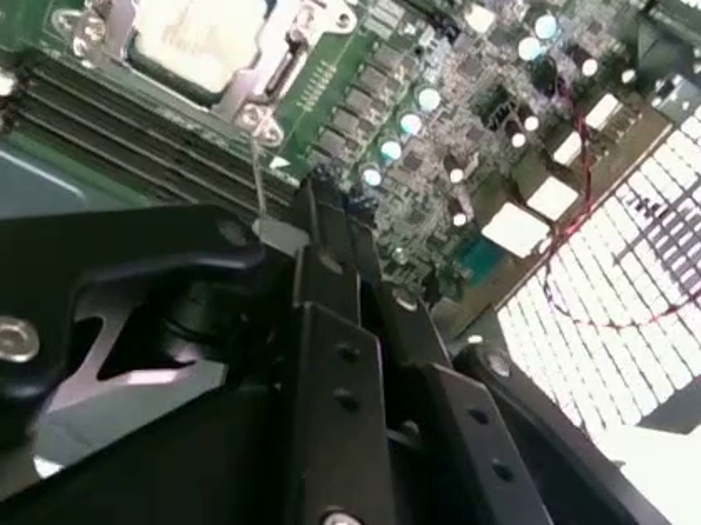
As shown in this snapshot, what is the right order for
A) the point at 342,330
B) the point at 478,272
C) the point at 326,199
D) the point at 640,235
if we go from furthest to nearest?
the point at 478,272
the point at 640,235
the point at 326,199
the point at 342,330

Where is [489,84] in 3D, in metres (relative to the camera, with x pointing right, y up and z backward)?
(0.055, 0.072, -0.272)

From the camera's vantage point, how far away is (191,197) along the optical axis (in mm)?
293

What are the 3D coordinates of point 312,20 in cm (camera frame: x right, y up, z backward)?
(-1.4, 9.1, -25.0)

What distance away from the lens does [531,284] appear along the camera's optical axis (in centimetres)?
28.0

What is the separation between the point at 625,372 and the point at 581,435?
115mm

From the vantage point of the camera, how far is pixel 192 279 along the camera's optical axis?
0.336 ft

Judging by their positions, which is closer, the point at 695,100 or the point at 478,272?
the point at 695,100

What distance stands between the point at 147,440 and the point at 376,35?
219 mm

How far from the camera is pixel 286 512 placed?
6.3 cm

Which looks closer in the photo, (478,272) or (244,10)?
(244,10)

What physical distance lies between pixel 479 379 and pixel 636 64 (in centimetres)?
20.4

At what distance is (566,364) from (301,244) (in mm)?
143

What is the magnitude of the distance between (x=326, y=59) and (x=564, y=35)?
9.1 centimetres

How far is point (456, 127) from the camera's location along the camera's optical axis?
28.2 cm

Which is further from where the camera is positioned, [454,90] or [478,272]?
[478,272]

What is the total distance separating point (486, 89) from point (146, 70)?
13.7 cm

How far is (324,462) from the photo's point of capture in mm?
71

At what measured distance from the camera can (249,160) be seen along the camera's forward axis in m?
0.286

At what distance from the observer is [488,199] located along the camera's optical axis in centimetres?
28.7

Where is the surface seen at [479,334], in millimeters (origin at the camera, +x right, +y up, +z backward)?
(55, -31, -293)

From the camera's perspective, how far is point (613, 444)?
19.4 centimetres

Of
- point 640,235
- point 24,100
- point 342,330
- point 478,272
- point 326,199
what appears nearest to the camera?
point 342,330
